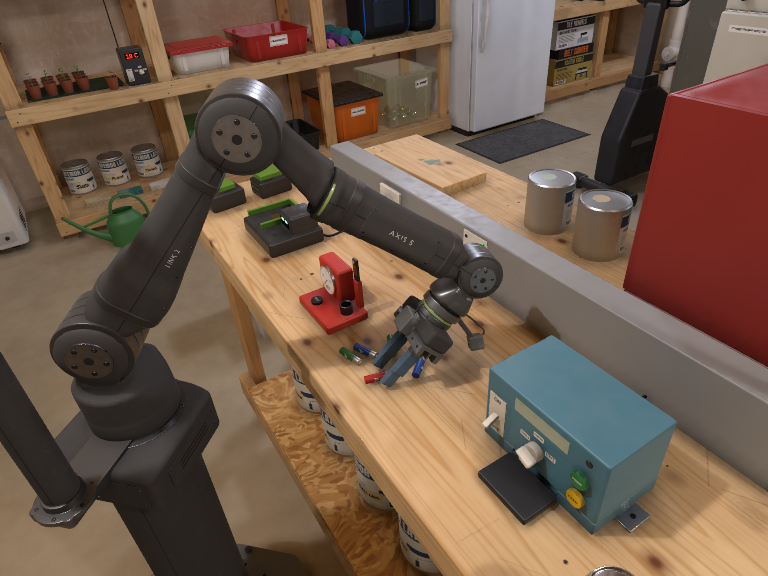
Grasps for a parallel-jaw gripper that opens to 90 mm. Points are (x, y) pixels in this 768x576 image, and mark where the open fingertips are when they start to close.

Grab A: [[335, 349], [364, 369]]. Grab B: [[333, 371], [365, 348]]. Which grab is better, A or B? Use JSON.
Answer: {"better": "A", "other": "blocked"}

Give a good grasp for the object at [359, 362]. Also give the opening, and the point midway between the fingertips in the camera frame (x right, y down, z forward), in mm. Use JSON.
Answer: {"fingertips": [[334, 352], [366, 366]], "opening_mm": 72, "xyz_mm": [-59, 126, 948]}

